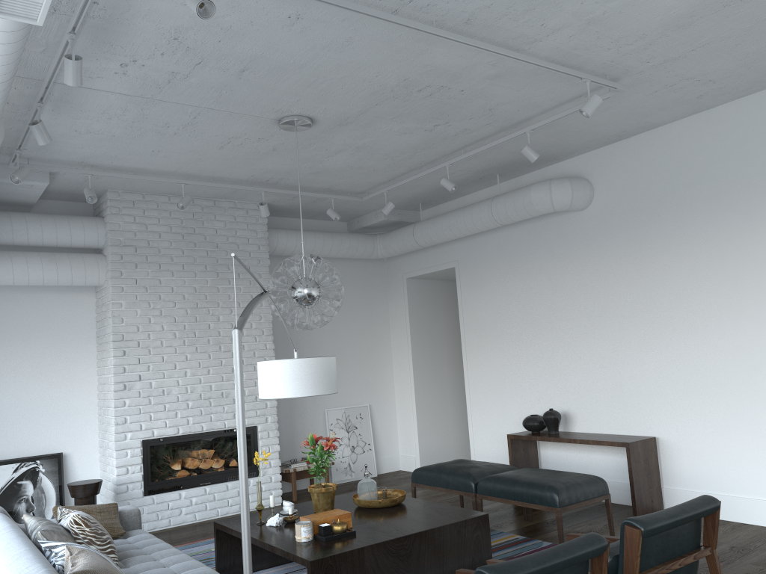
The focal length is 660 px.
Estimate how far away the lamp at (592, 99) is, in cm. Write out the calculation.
Endpoints: (590, 81), (583, 115)
True size: about 22.7 cm
Apparent size = sqrt((590 - 583)^2 + (115 - 81)^2) = 35 px
Depth = focal length * true size / apparent size = 660 * 22.7 / 35 = 428.1 cm
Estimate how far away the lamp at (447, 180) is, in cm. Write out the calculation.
Endpoints: (446, 166), (455, 189)
True size: about 22.5 cm
Apparent size = sqrt((455 - 446)^2 + (189 - 166)^2) = 25 px
Depth = focal length * true size / apparent size = 660 * 22.5 / 25 = 594.0 cm
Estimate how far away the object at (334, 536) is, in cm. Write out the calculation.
Endpoints: (314, 538), (356, 534)
True size: about 24.9 cm
Apparent size = sqrt((356 - 314)^2 + (538 - 534)^2) = 42 px
Depth = focal length * true size / apparent size = 660 * 24.9 / 42 = 391.3 cm
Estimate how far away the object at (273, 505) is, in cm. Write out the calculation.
Endpoints: (270, 493), (267, 521)
True size: about 18.5 cm
Apparent size = sqrt((270 - 267)^2 + (521 - 493)^2) = 28 px
Depth = focal length * true size / apparent size = 660 * 18.5 / 28 = 436.1 cm
